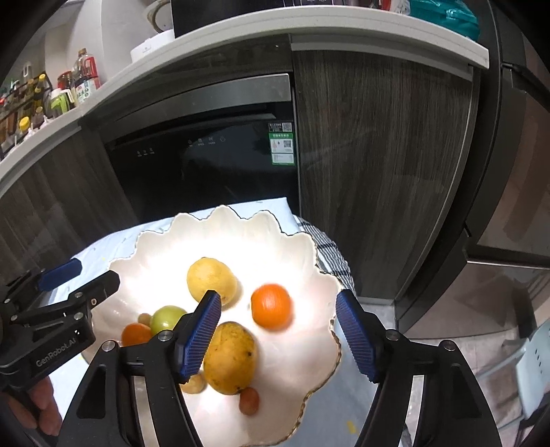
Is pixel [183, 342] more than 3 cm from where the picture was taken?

Yep.

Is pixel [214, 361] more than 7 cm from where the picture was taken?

Yep.

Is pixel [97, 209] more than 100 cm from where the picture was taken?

Nope.

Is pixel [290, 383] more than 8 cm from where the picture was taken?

Yep.

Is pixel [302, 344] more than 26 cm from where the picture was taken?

Nope.

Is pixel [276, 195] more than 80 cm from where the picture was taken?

Nope.

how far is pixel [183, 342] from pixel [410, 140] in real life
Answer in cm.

39.9

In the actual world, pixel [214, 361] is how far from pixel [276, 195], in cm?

35.6

